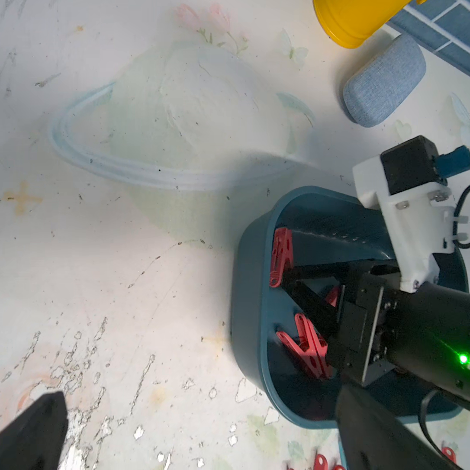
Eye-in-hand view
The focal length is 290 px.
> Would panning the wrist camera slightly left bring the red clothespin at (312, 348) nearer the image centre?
no
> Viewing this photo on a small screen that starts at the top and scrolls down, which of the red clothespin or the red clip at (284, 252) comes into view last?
the red clothespin
